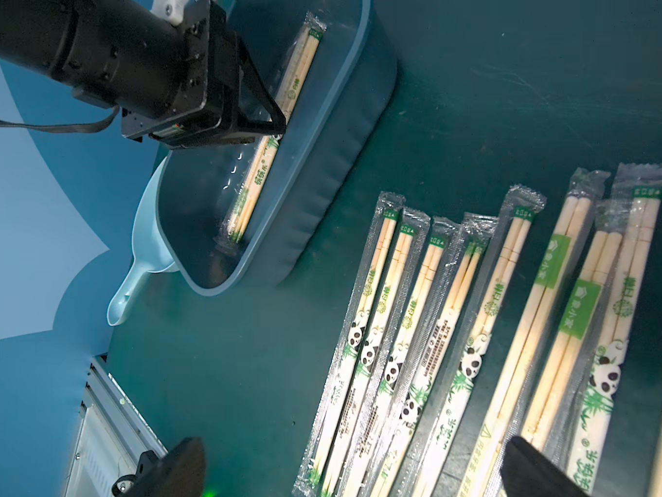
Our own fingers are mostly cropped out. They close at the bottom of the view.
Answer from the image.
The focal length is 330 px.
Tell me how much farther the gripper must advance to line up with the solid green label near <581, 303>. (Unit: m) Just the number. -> 0.087
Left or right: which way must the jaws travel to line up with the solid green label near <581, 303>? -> right
